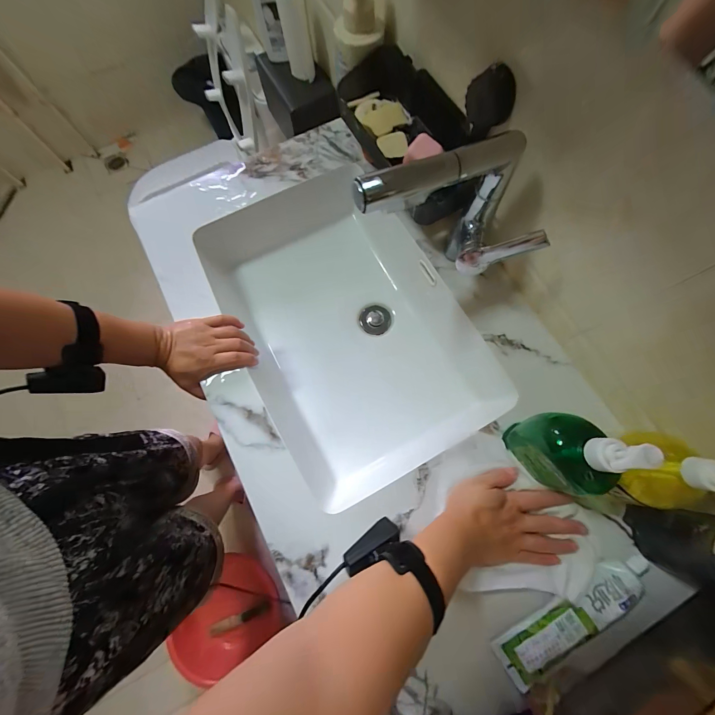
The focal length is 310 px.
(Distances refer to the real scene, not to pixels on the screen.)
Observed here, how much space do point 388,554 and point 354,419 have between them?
0.884 ft

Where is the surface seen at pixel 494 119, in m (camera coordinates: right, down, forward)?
(0.167, -0.290, 0.380)

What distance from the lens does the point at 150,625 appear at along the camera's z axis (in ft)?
1.367

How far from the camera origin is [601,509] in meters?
0.411

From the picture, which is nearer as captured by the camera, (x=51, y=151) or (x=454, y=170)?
(x=454, y=170)

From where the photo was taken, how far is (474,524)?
0.364m

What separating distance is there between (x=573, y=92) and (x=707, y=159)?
353 mm

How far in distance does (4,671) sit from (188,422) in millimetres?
1303

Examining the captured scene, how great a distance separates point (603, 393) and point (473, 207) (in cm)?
31.4

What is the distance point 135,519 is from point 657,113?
3.284ft

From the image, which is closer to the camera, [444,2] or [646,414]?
[646,414]

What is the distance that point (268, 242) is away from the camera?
609 mm

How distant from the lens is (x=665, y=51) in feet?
1.528

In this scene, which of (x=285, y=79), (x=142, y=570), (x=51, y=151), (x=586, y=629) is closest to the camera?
(x=586, y=629)

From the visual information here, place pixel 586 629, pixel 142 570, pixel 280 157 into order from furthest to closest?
pixel 280 157 → pixel 142 570 → pixel 586 629

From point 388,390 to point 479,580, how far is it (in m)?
0.301

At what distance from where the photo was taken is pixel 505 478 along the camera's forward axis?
15.90 inches

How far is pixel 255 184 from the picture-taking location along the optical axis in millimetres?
551

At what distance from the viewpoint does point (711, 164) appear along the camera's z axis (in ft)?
1.728

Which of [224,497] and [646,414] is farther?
[224,497]

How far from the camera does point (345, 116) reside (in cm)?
48.7

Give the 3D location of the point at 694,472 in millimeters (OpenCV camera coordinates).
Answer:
(334, 114, 308)

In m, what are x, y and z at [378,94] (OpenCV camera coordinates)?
(0.034, -0.422, 0.499)
